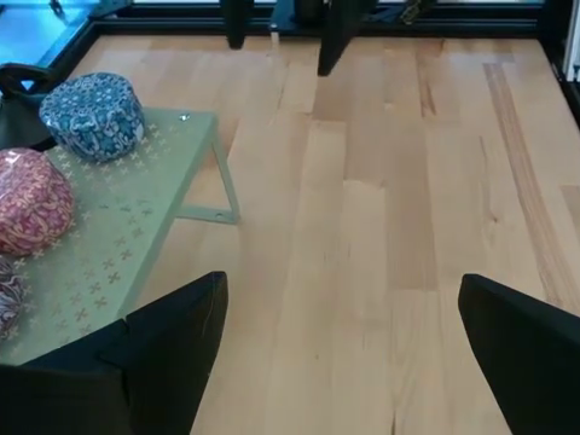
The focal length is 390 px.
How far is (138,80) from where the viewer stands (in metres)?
0.60

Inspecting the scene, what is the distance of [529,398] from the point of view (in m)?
0.07

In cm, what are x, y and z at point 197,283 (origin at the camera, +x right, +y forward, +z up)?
(-2.3, 9.7, -1.6)

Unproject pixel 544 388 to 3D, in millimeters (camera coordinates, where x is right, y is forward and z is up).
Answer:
(48, 71, -33)

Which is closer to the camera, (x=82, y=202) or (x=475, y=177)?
(x=82, y=202)

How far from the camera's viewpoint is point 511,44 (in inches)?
23.03

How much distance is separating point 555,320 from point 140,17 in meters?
0.79

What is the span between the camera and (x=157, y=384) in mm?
70

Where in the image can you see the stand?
(115,218)

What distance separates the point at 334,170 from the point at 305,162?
1.46 inches

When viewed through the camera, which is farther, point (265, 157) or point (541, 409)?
point (265, 157)

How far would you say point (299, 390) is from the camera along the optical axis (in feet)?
1.03

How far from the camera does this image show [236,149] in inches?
19.29

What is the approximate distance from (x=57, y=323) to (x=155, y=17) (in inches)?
25.10

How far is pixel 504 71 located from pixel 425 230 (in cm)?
31.5

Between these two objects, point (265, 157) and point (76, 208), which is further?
point (265, 157)

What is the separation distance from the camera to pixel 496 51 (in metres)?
0.58

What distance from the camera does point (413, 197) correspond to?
1.385ft
